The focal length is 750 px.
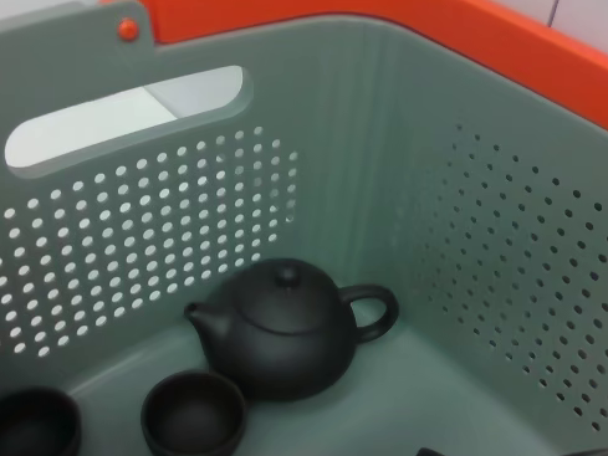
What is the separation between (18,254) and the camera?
0.321m

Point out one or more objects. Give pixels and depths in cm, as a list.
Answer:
- black teapot (281,331): 35.9 cm

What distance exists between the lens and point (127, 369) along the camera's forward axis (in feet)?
1.299

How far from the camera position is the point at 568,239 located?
0.320 meters

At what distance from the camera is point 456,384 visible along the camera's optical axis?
0.404 meters

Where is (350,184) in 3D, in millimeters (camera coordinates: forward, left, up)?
(404, -25, 23)

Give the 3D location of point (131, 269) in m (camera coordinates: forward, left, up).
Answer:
(0.368, 0.084, -0.020)

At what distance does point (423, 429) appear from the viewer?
1.252 ft

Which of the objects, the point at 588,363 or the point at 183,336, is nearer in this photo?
the point at 588,363

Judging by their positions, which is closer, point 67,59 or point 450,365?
point 67,59

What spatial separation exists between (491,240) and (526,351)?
5.8 cm

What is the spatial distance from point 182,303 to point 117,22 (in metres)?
0.163

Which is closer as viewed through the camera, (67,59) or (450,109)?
(67,59)

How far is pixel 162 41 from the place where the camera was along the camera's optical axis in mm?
311

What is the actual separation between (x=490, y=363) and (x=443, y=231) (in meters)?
0.074

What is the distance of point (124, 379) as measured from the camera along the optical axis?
15.41 inches

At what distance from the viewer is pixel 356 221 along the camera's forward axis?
0.419 metres

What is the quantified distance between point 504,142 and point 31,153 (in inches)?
13.70
